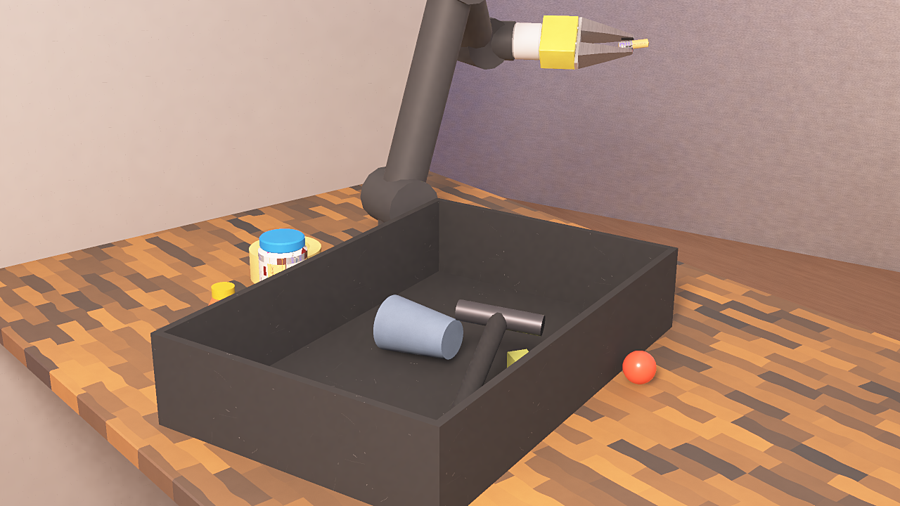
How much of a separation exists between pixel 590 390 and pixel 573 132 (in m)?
2.67

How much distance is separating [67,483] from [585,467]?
111.6cm

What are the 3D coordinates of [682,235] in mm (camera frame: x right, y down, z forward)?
(773, -57, 3914)

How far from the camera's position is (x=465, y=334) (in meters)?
1.64

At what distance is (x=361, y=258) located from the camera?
1.67 metres

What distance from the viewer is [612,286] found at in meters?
1.69

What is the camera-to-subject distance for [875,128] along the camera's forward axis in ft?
11.56

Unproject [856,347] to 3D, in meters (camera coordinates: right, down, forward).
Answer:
(0.555, 0.129, 1.610)

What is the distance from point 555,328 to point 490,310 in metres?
0.22

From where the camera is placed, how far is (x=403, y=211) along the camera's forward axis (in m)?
1.82

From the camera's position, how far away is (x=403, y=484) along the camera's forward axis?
3.964 feet

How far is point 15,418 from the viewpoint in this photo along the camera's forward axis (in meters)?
1.96

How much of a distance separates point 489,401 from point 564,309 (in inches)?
19.86

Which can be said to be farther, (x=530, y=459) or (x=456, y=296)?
(x=456, y=296)

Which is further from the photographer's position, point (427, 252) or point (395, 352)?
point (427, 252)

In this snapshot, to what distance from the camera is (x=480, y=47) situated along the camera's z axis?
79.52 inches

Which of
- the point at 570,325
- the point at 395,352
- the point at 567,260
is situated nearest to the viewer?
the point at 570,325
